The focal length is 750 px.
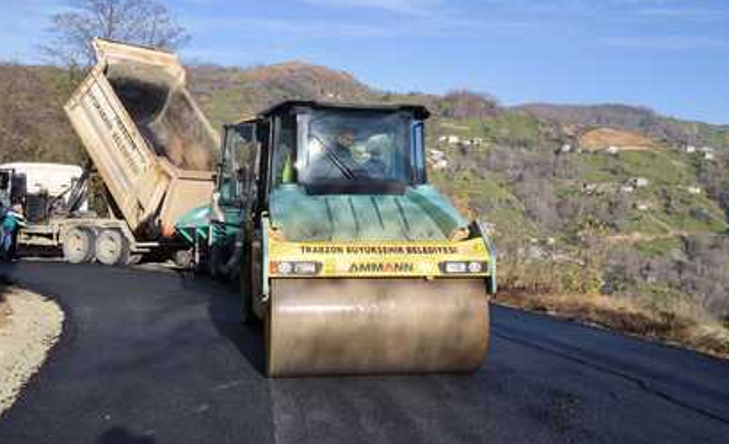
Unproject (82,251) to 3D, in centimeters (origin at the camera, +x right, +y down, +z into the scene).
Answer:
(-596, 61, 1592)

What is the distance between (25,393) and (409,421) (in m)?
2.95

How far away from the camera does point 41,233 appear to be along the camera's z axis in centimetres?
1686

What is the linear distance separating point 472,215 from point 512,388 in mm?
1931

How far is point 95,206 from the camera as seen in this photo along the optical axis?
17.1 m

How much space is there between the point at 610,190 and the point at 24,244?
41.1m

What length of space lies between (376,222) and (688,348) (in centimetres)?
501

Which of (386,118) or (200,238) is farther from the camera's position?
(200,238)

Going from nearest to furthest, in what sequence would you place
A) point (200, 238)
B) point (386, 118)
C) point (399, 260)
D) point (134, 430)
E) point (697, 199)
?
point (134, 430) → point (399, 260) → point (386, 118) → point (200, 238) → point (697, 199)

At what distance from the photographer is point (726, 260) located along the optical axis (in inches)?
1285

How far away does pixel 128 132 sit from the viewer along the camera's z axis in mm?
13945

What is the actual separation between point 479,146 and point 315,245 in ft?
182

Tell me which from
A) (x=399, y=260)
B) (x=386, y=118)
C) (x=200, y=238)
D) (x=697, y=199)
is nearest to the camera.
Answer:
(x=399, y=260)

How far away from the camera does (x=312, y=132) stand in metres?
7.40

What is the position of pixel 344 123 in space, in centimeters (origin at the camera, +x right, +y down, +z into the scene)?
(-21, -99, 748)

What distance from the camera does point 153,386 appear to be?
6060 millimetres

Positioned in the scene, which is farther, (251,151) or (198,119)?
(198,119)

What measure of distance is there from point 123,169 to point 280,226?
9.15 meters

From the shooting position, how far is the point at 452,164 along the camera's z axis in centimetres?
4983

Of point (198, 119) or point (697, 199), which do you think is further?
point (697, 199)

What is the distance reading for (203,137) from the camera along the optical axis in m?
15.5

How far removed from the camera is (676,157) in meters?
66.6

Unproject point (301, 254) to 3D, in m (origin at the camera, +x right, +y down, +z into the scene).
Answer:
(-0.49, 0.25, 5.87)
